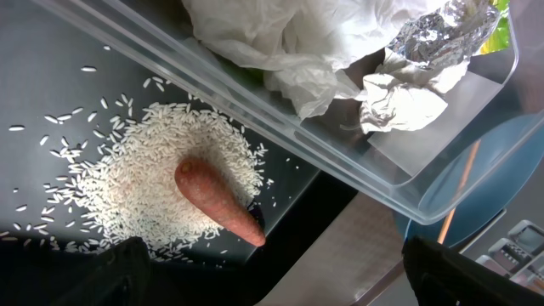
For my lab report, what is the width of the carrot? Give it in centimeters.
about 2.3 cm
What's the range from the camera to the carrot? Give it in centimeters.
about 18.1 cm
